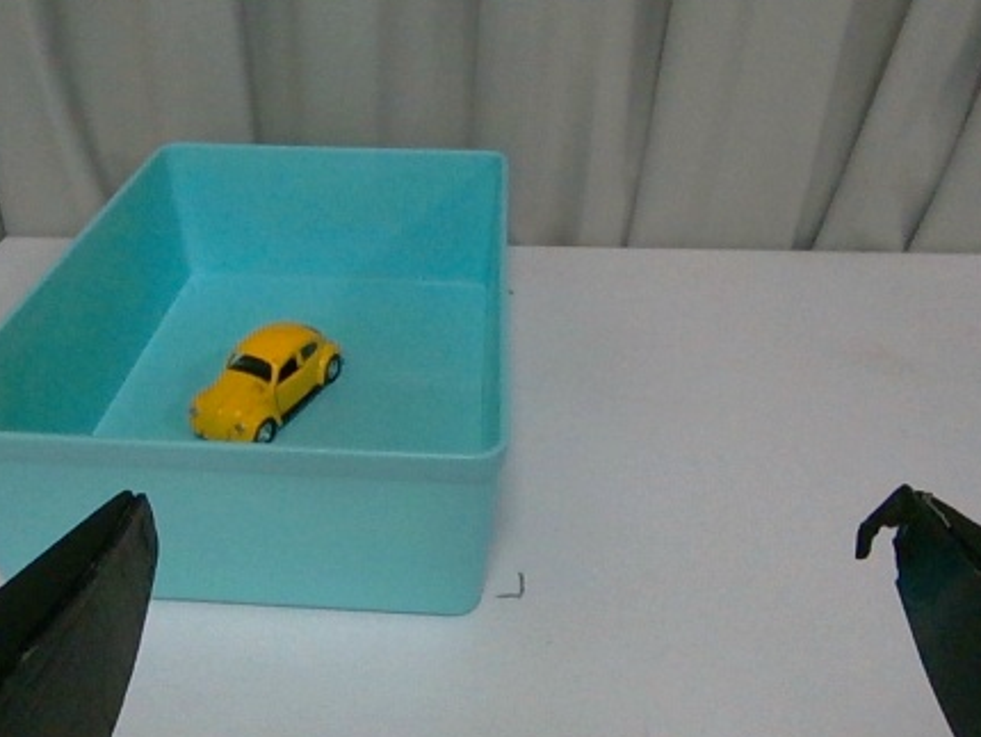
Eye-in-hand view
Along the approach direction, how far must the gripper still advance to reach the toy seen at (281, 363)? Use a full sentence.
Along the tool axis, the toy seen at (281, 363) sits beyond the tool tip by 33.7 cm.
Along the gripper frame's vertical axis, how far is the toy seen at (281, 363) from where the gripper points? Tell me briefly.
Go 20.5 cm down.
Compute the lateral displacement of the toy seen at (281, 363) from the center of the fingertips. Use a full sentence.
The lateral offset of the toy seen at (281, 363) from the gripper fingertips is 8.7 cm to the left.
